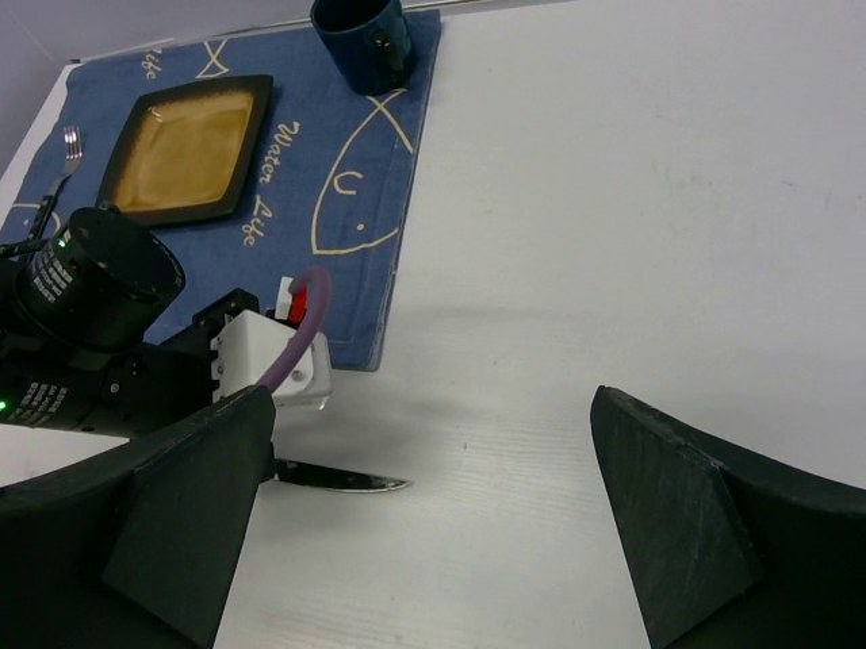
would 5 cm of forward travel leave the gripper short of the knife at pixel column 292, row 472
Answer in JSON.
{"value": true}
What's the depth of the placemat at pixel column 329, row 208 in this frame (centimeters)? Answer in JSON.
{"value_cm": 51.2}
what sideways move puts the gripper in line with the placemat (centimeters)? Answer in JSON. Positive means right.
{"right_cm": -9.7}
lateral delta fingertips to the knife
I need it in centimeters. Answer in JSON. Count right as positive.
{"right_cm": -10.7}
